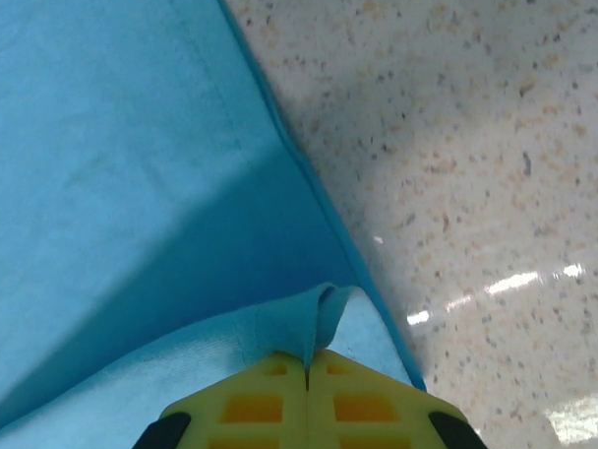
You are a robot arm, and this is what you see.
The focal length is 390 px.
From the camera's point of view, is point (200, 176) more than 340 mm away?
No.
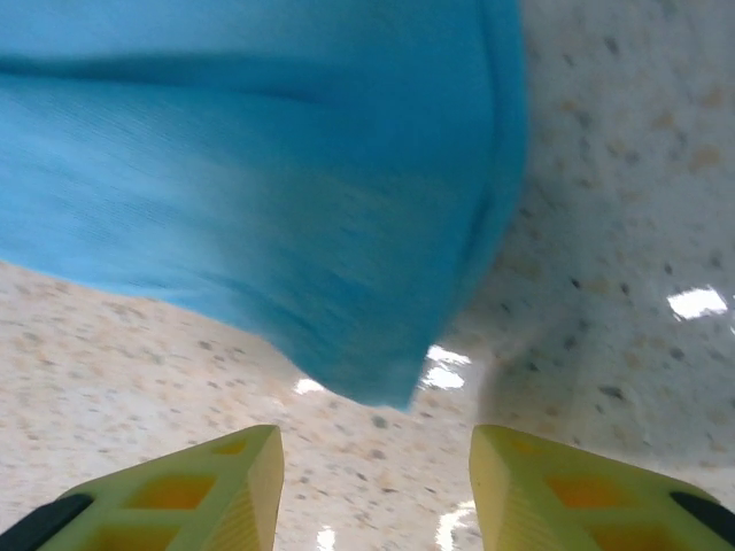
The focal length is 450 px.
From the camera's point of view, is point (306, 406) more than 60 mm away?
Yes.
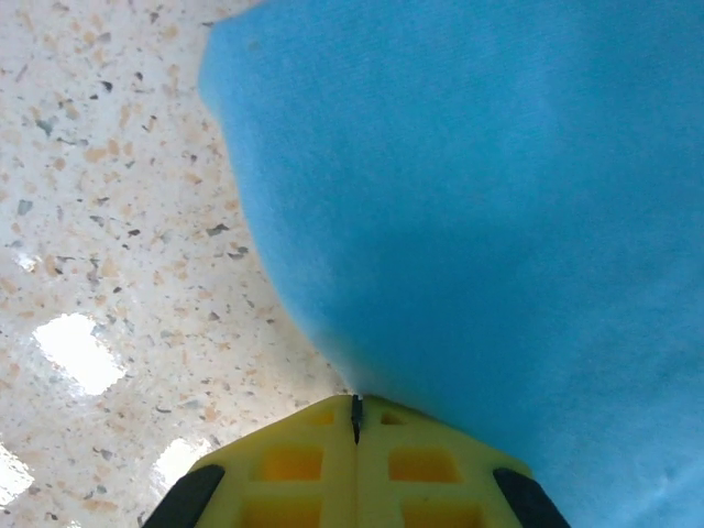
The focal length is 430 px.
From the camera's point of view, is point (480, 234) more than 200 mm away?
No.
